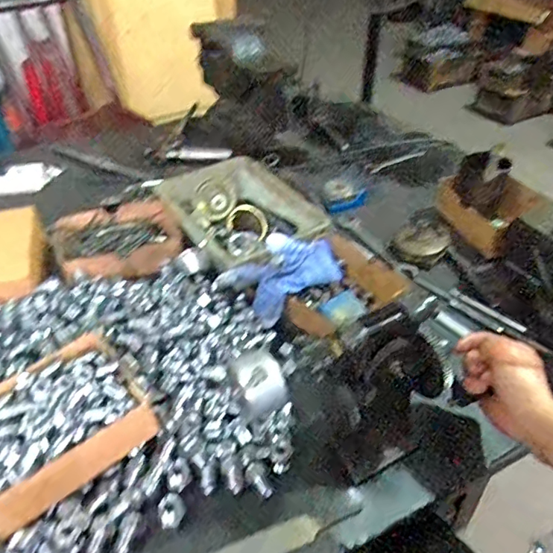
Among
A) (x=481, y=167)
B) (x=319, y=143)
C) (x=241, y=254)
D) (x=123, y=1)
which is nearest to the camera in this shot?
(x=241, y=254)

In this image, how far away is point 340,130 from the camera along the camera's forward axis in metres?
1.112

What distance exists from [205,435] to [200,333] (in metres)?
0.126

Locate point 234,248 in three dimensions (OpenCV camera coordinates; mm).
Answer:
(-59, -39, 716)

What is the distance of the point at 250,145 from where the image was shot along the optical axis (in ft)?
3.943

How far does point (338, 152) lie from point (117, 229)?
0.523 meters

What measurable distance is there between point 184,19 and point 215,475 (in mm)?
2074

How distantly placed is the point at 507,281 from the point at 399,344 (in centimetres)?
33.2

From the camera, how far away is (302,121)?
111.9cm

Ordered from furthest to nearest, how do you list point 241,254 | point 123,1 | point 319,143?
point 123,1 → point 319,143 → point 241,254

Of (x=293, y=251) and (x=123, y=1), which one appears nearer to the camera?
(x=293, y=251)

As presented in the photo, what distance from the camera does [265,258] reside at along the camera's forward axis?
0.659 m

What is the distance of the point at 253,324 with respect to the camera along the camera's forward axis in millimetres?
646

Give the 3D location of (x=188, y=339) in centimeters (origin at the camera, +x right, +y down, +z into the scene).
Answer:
(-10.2, 7.4, 59.2)

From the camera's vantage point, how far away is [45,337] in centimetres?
60.1

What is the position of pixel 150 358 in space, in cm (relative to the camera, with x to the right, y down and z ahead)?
(-14.2, 9.3, 57.1)

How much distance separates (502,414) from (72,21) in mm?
1929

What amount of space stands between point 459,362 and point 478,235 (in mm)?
356

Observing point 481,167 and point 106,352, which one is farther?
point 481,167

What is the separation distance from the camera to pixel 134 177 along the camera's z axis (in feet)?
3.125

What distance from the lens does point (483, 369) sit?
1.635 ft

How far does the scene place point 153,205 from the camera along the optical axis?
2.653 feet

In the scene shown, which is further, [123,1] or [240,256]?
[123,1]
